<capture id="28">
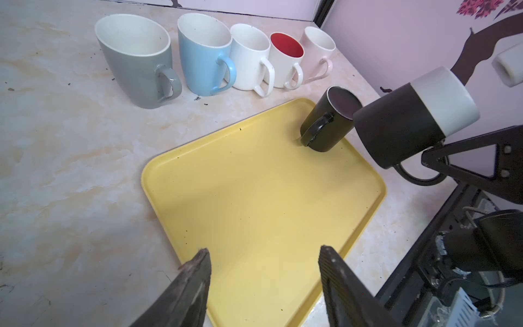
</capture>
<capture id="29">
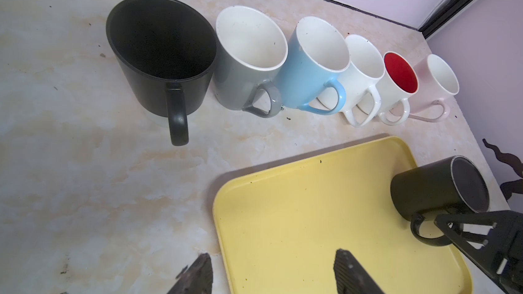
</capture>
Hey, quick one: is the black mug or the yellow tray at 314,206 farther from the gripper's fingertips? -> black mug
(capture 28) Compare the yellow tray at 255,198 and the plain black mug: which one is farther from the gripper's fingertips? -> plain black mug
